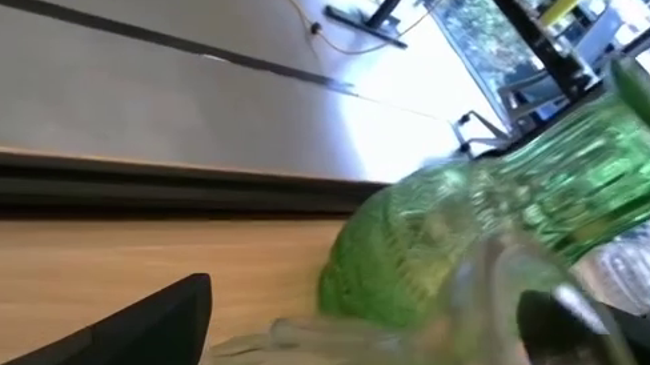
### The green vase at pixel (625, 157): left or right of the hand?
right

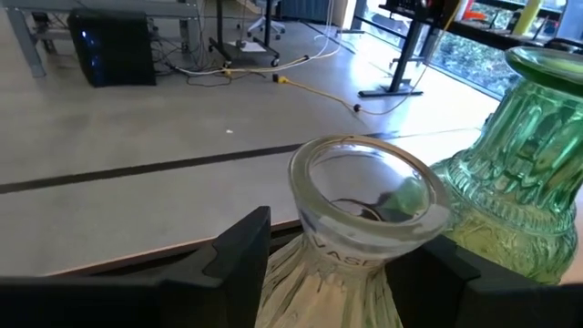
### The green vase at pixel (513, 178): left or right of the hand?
right

